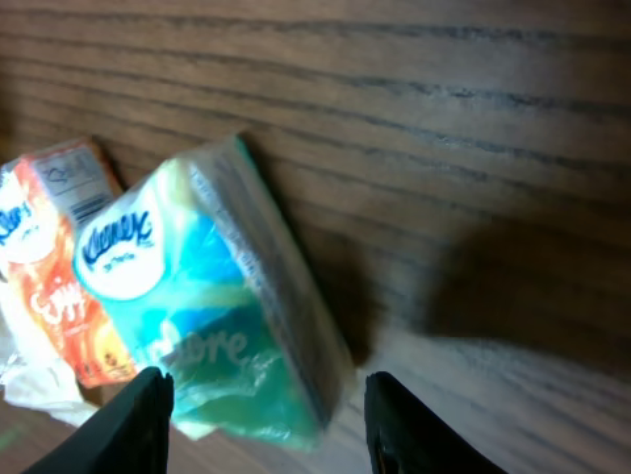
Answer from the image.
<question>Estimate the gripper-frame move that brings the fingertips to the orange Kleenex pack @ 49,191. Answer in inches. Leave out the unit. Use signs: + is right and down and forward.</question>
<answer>(-2.6, -1.2, 1.7)</answer>
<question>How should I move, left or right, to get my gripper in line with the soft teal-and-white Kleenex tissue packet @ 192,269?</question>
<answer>left</answer>
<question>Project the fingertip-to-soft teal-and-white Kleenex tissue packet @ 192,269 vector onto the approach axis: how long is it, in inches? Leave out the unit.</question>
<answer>0.4</answer>
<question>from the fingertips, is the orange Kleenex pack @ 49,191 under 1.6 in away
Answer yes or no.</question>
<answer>No</answer>
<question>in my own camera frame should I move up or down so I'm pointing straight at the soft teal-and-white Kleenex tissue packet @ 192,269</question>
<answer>up</answer>
